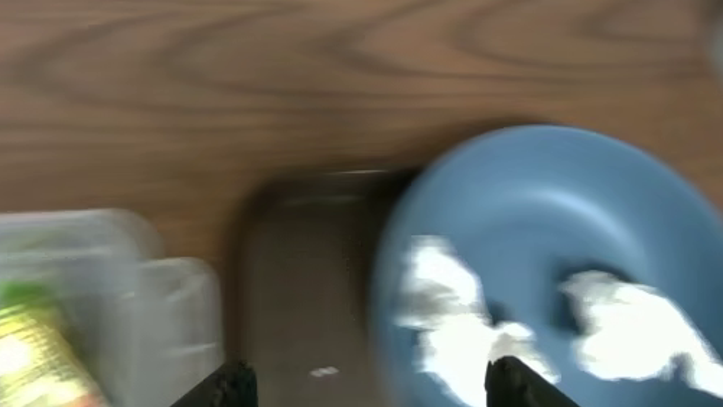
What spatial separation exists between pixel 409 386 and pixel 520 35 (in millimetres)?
259

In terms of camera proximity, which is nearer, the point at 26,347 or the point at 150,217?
the point at 26,347

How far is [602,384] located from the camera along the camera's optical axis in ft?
0.842

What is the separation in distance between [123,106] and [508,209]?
24.5 centimetres

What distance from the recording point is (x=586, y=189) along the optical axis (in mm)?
274

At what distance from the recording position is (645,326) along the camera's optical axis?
24.3 centimetres

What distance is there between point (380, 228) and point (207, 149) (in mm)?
116

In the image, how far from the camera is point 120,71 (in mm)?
300

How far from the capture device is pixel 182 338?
9.62 inches

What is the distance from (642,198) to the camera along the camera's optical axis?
0.263m

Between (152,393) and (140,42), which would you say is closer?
(152,393)

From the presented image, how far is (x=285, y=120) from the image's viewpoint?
300 mm

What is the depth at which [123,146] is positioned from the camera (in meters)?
0.283

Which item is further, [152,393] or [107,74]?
[107,74]

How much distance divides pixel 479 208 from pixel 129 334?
20.5cm

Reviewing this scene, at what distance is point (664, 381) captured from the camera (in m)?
0.247

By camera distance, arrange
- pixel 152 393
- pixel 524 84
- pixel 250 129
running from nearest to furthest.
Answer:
pixel 152 393, pixel 250 129, pixel 524 84

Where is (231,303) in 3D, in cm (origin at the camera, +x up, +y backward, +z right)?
(-5.5, -25.5, -7.1)

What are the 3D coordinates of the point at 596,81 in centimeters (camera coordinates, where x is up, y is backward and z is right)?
(8.8, -33.7, 17.0)

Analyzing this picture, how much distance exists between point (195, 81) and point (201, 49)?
25mm

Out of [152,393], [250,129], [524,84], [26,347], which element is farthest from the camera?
[524,84]

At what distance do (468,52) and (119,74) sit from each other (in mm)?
233

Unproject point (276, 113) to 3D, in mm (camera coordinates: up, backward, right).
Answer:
(57, -301, -54)
